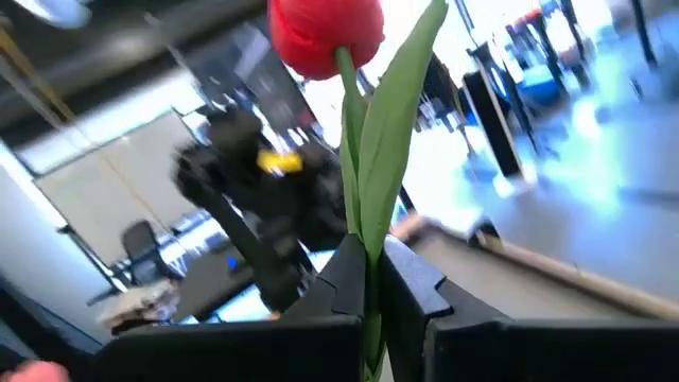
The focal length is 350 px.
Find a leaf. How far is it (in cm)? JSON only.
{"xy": [389, 117], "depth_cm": 9.2}
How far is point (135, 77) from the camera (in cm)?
326.9
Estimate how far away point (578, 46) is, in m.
3.92
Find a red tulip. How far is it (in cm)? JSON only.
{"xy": [316, 25], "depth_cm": 10.6}
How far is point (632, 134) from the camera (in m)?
2.47
